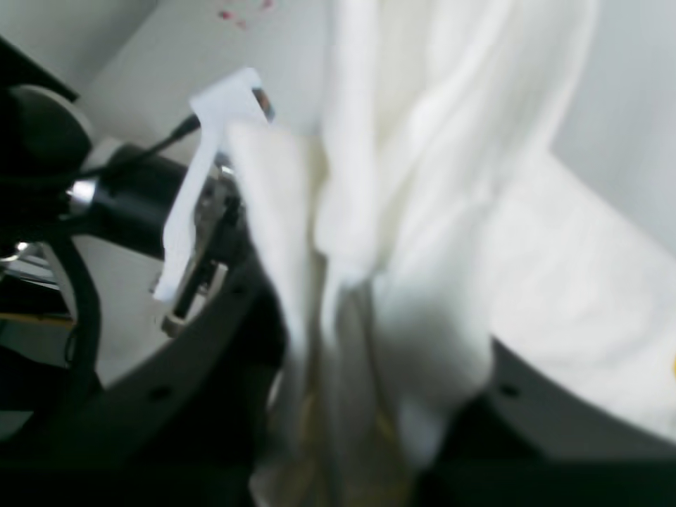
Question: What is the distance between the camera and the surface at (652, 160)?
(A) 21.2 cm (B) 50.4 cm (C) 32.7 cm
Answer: A

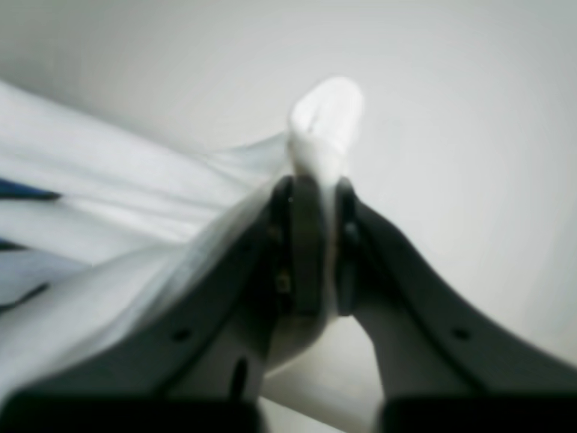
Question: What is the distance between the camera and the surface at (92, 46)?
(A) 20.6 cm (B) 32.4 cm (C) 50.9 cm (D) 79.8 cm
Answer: C

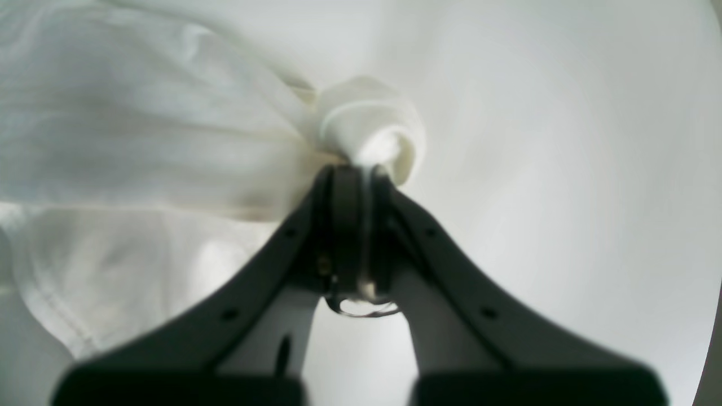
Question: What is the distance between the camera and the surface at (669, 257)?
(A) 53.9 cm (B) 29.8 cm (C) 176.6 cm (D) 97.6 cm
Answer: B

